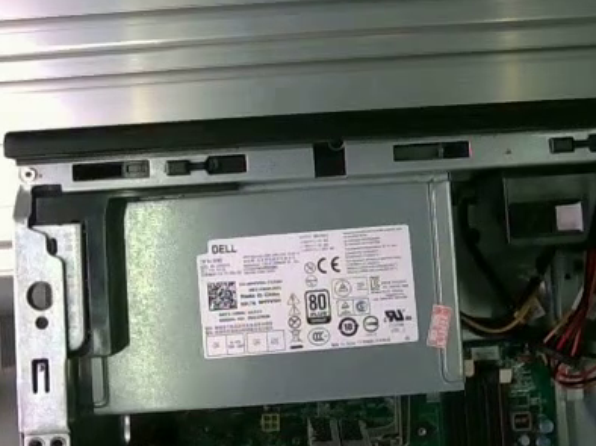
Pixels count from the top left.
Which is the more distant of the power supply at <164, 345> and point <161, 17>?
Point <161, 17>
In this image, which is closer: point <542, 380> or the white paper label at <309, 298>?
The white paper label at <309, 298>
How far from the camera would you say point <27, 144> is?
204 millimetres
how far away is the white paper label at <309, 298> from the power supply at <164, 345>
54 millimetres
Quick one: depth of point <239, 236>?
216 millimetres
